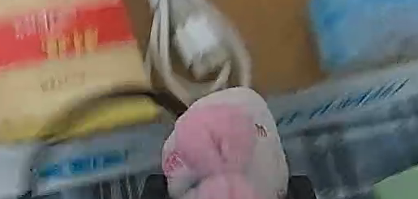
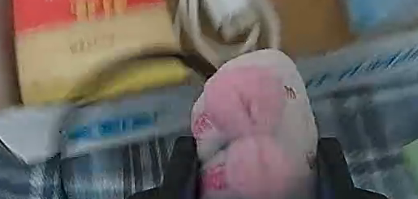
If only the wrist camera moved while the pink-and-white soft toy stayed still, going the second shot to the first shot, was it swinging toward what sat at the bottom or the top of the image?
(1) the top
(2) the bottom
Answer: (1) the top
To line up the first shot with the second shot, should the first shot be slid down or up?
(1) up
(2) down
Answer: (1) up
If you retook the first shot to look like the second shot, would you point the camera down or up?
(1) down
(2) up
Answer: (1) down
